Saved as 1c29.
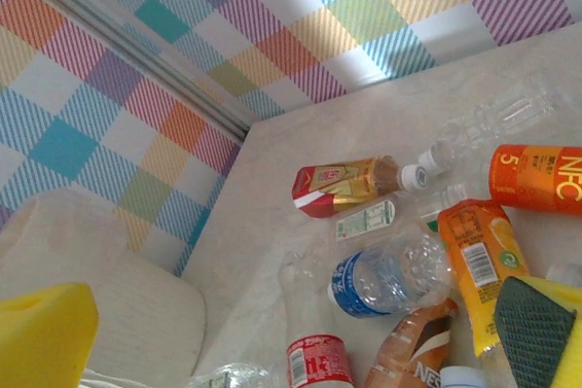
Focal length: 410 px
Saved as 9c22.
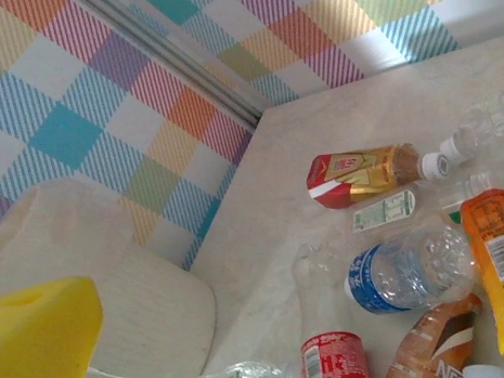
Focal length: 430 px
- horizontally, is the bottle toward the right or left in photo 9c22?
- Right.
